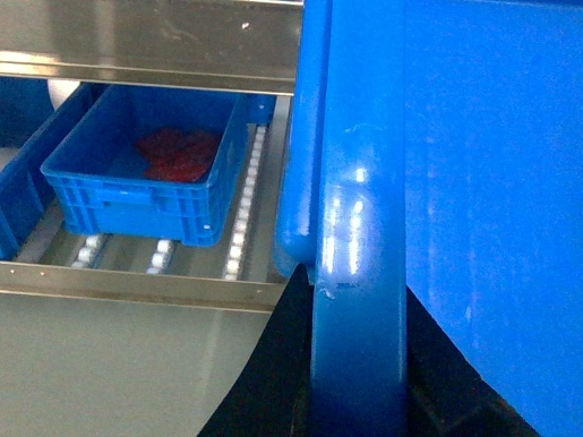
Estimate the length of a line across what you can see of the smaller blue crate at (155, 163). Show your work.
True size ≈ 34.5 cm
Opposite edges: (54, 153), (238, 172)
Size in pixels = √((238 - 54)² + (172 - 153)²) = 185 px
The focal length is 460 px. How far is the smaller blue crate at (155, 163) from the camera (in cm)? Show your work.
Depth = focal length × true size / size in pixels = 460 × 34.5 / 185 = 85.8 cm
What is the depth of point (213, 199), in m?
0.85
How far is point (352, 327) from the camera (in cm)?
7.0
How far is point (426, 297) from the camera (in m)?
0.20
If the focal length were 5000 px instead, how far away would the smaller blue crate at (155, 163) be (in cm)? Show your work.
Depth = focal length × true size / size in pixels = 5000 × 34.5 / 185 = 932.4 cm
